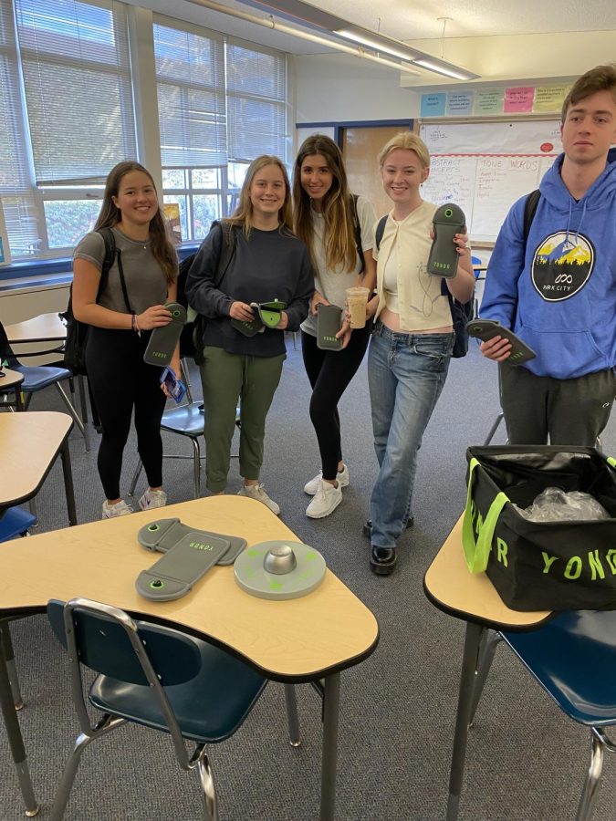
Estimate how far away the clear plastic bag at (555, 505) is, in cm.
127.4
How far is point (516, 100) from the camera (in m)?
5.969
